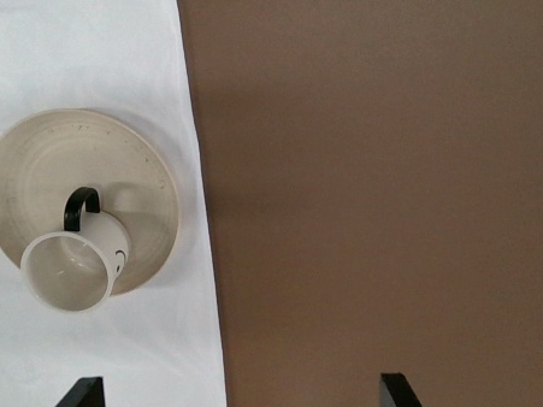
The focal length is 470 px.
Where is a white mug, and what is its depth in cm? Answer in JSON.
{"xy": [71, 266], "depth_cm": 56.3}
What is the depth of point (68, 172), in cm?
53.0
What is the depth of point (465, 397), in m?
0.63
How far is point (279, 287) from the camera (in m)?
0.58
